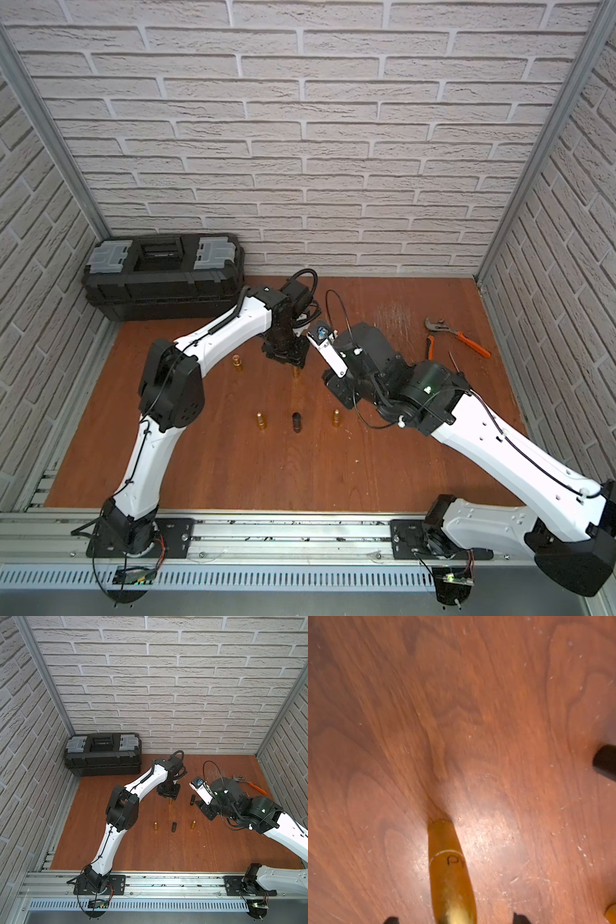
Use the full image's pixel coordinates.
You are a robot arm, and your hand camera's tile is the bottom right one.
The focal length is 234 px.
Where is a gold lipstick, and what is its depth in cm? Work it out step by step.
Pixel: (451, 884)
Edge pixels: (430, 886), (471, 880)
Size in pixels = √((471 - 430)² + (886 - 880)²) = 41 px
True size ≈ 1.8 cm
Depth = focal length · true size / size in pixels = 234 · 1.8 / 41 = 10.3 cm
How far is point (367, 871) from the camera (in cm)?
15.5
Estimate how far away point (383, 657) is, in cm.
11.6
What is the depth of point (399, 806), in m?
0.143
